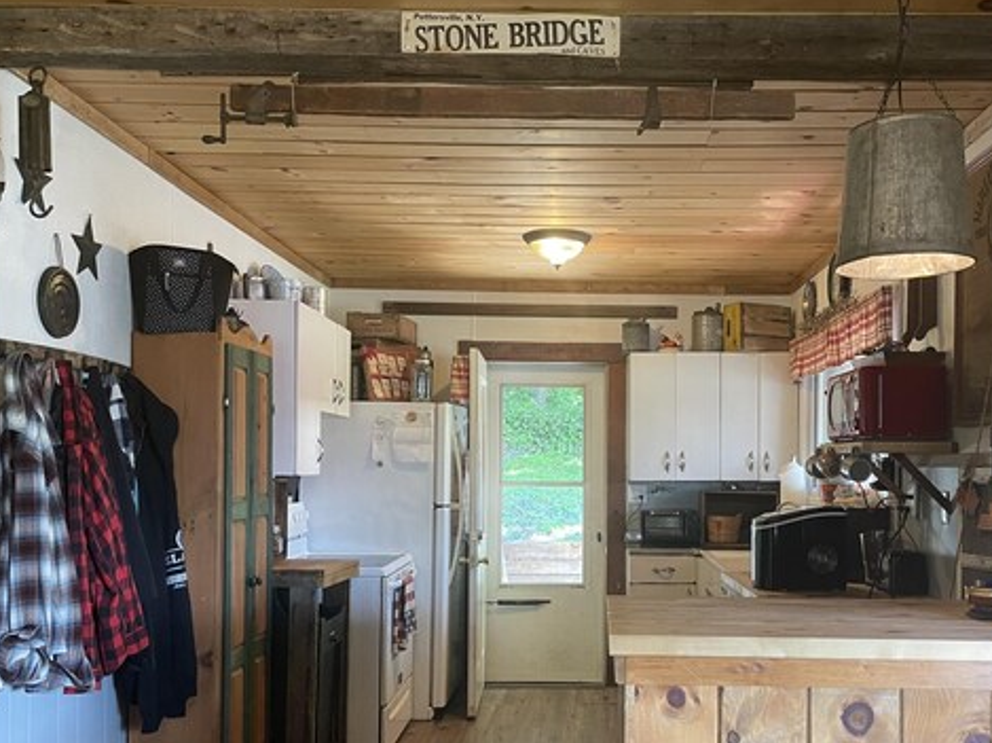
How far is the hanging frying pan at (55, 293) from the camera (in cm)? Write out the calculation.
Opposite edges: (52, 237), (68, 337)
Actual span ≈ 28.8 cm
Apparent span = √((68 − 52)² + (337 − 237)²) = 101 px
Focal length ≈ 910 px
Distance = focal length × actual span ÷ apparent span = 910 × 28.8 ÷ 101 = 259.5 cm
